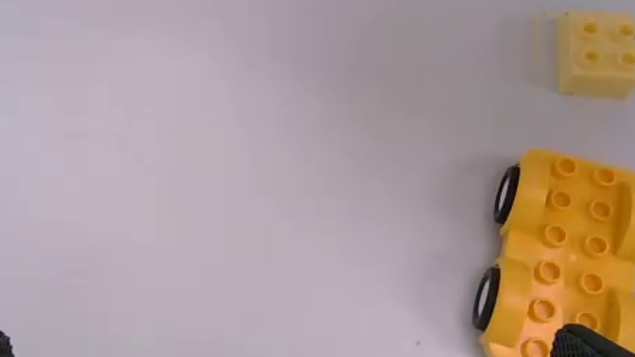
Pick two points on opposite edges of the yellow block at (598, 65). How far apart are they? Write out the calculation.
Physical size ≈ 4.3 cm
Edges: (598, 12), (598, 97)
Size in pixels = 97 - 12 = 85 px
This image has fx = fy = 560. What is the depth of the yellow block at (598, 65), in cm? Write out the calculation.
Depth = focal length × physical size / size in pixels = 560 × 4.3 / 85 = 28.3 cm
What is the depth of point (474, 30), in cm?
30.2
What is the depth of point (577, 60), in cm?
26.7
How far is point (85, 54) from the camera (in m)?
0.325
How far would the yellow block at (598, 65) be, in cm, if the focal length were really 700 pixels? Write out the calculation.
Depth = focal length × physical size / size in pixels = 700 × 4.3 / 85 = 35.4 cm
